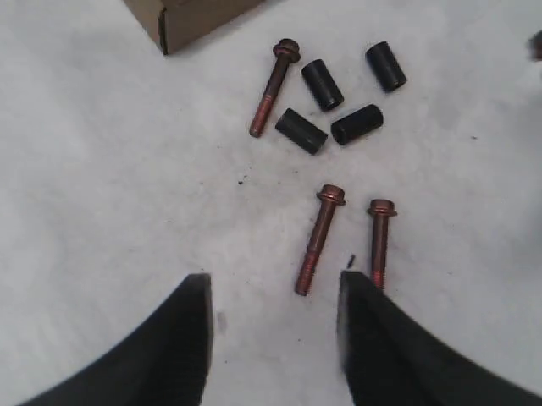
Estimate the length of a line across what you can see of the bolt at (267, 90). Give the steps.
Physical span ≈ 5.6 cm
Edges: (253, 119), (293, 40)
Span in pixels = √((293 - 253)² + (119 - 40)²) = 89 px
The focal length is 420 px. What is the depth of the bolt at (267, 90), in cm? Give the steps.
Depth = focal length × physical span / span in pixels = 420 × 5.6 / 89 = 26.4 cm
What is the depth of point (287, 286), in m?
0.252
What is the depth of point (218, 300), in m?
0.244
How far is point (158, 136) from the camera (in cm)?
25.4
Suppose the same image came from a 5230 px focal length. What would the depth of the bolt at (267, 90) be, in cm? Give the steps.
Depth = focal length × physical span / span in pixels = 5230 × 5.6 / 89 = 329.1 cm
